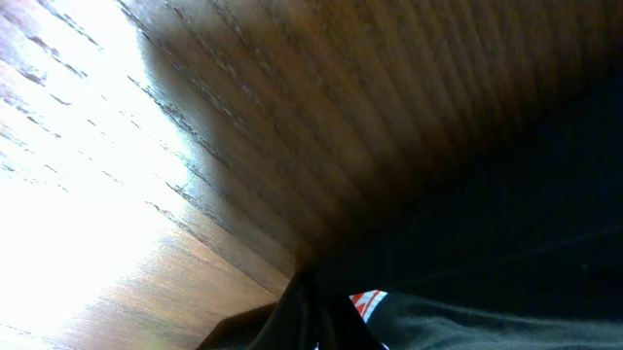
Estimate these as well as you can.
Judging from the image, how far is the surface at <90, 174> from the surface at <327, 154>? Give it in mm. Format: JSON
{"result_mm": 49}

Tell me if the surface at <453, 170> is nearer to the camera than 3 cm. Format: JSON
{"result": false}

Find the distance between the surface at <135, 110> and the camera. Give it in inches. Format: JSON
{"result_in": 2.2}

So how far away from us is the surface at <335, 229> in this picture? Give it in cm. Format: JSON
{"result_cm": 8.4}

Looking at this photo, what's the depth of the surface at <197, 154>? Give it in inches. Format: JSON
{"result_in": 2.5}

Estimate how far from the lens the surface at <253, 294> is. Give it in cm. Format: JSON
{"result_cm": 9.8}

